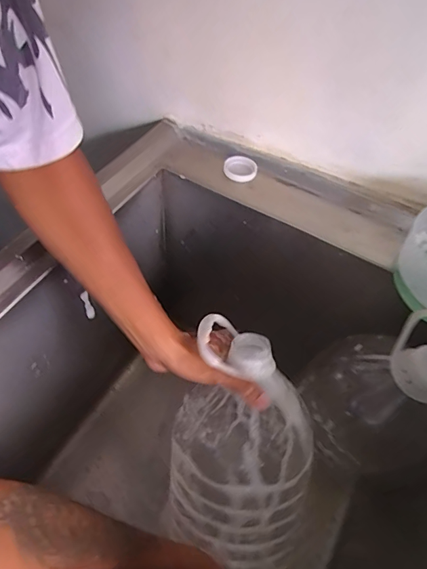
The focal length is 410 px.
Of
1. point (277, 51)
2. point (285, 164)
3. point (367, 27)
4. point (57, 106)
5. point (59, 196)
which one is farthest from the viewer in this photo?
point (285, 164)

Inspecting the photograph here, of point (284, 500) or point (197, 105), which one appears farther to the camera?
point (197, 105)

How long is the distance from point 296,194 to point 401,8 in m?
0.231

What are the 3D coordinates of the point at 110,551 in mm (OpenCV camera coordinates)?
(-94, 245, 378)

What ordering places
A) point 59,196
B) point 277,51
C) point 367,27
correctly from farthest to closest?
1. point 277,51
2. point 367,27
3. point 59,196

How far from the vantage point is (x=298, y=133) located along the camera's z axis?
543 millimetres

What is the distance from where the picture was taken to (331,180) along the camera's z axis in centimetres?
56.4

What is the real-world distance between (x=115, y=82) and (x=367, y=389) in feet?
1.736

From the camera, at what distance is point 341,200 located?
55.7 centimetres

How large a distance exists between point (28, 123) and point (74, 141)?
1.53 inches

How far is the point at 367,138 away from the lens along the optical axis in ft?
1.667

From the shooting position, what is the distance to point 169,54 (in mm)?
546

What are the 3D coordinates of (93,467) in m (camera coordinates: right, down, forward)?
(-0.202, 0.307, 0.691)

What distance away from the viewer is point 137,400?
76.8cm

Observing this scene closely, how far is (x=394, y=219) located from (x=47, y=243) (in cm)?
42.1

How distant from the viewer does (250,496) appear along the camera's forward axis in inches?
16.55

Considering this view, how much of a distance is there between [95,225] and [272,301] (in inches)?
11.82

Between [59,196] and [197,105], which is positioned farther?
[197,105]

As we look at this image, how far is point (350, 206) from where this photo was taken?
21.75 inches

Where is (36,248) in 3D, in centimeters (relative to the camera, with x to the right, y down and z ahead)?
(-19.5, -3.9, 45.6)

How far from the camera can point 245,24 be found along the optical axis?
482 millimetres

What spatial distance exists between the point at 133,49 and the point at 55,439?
24.50 inches

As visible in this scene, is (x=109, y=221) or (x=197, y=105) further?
(x=197, y=105)
